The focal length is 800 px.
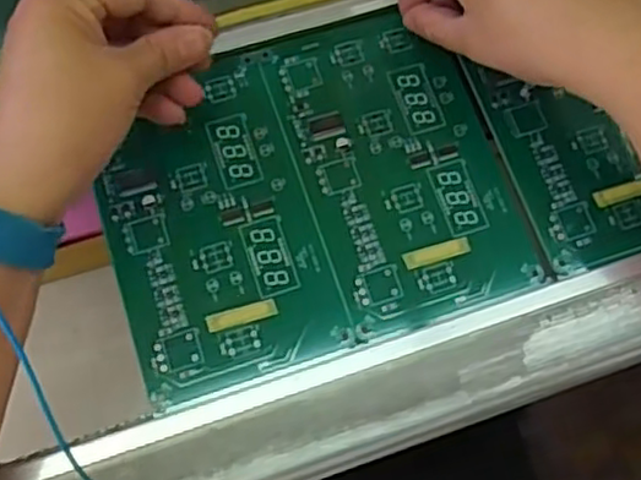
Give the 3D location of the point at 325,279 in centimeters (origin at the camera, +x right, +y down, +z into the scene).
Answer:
(0.2, 2.0, 40.1)

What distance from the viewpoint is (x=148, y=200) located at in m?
0.41

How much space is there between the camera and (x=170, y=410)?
0.38 meters

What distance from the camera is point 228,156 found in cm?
41.9

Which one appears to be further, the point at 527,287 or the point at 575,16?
the point at 527,287

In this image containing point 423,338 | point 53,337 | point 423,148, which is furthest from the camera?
point 53,337

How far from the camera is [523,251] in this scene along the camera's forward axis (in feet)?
1.36

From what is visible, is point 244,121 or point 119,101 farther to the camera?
point 244,121

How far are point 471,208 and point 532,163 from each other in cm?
4.4

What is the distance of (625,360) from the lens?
0.39 meters

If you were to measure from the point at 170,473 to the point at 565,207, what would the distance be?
23.6 cm

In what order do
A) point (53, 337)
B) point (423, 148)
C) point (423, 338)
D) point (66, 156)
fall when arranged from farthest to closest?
point (53, 337)
point (423, 148)
point (423, 338)
point (66, 156)

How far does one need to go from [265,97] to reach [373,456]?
0.634 ft

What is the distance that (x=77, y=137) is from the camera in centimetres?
32.6

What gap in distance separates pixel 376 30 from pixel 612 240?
0.17 metres

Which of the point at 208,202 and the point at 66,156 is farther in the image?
the point at 208,202

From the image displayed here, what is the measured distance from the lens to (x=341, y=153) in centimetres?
42.3

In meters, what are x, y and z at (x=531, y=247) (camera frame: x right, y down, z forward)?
(0.108, 0.004, 0.415)

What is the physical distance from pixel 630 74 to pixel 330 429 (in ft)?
0.68

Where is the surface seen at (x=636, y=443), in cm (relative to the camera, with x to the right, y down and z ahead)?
(30.3, 19.5, 78.4)

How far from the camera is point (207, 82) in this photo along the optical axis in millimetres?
433

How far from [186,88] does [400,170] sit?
119 mm

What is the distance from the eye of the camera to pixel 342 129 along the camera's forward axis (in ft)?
1.40
